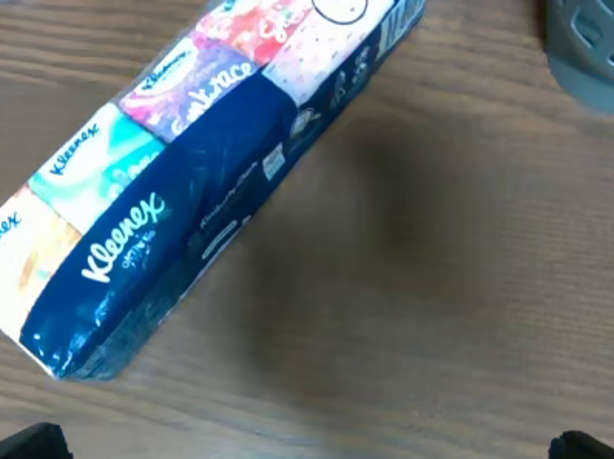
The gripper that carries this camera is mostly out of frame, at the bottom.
Looking down the gripper's axis, how far ahead of the tips is the blue Kleenex tissue pack? Report lengths in centimeters. Answer in JSON.
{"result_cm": 13.7}

Gripper needs to face the blue Kleenex tissue pack. What's the shift across and up/down? Report lengths in centimeters. Answer in JSON. Use signs: + is left and down.
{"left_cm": 5.9, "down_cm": -0.7}

